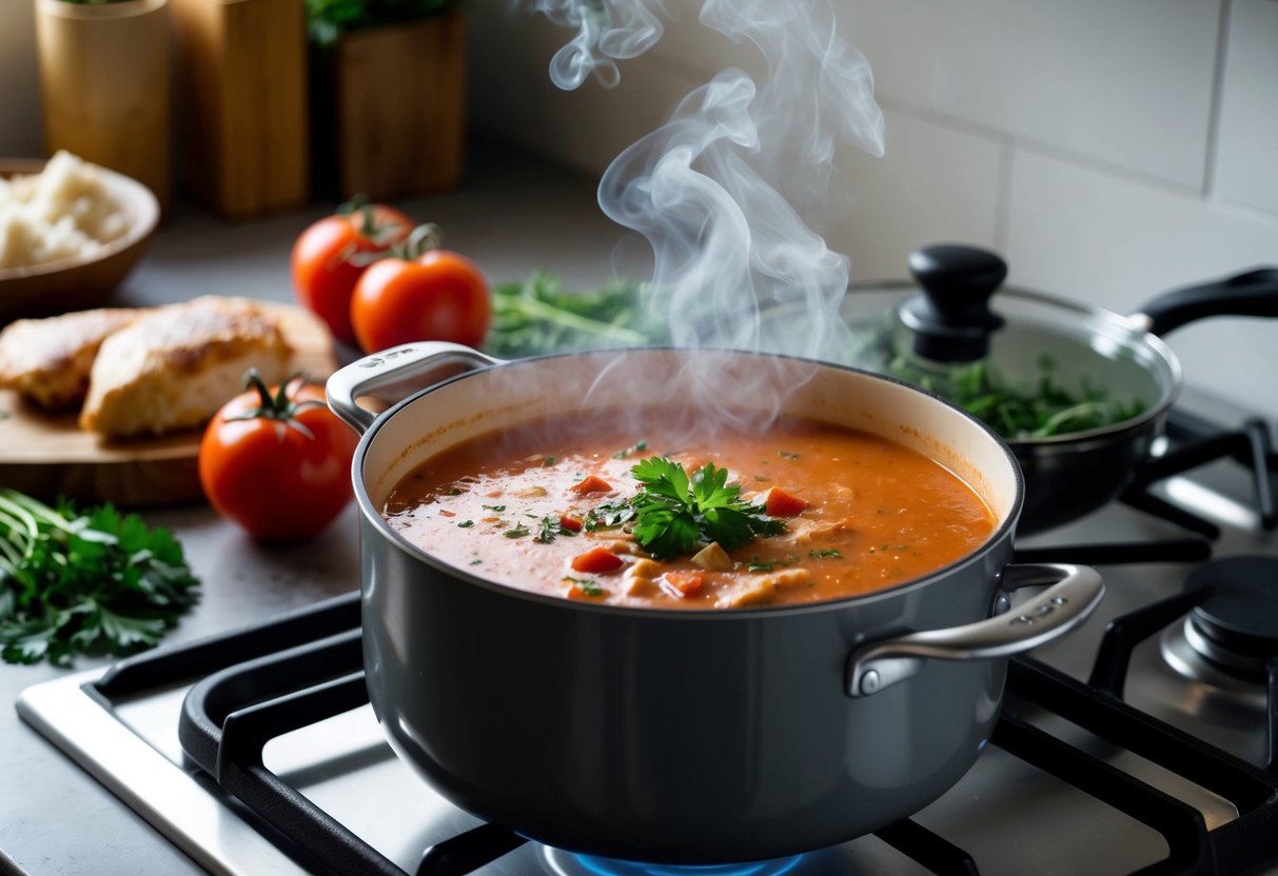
(1) What distance is the pot with soup at pixel column 686, row 593 from the camera at?
Solution: ~85.2 centimeters.
(2) Tell me the distance between the camera and pixel column 355, row 724.
Solution: ~93.6 centimeters.
(3) From the camera, how far is pixel column 893, row 701?
Solution: ~79.3 centimeters.
(4) Distance, pixel column 496, row 446 to the pot with soup at pixel column 686, row 593?
Solution: ~14.1 centimeters.
(5) Distance of pixel column 355, row 724 relative to pixel column 1205, row 679?
Solution: ~35.2 centimeters.
(6) What's the camera depth reading for pixel column 1205, row 679?
Solution: ~97.8 centimeters.
(7) Range to pixel column 496, row 446?
Solution: ~95.9 centimeters.
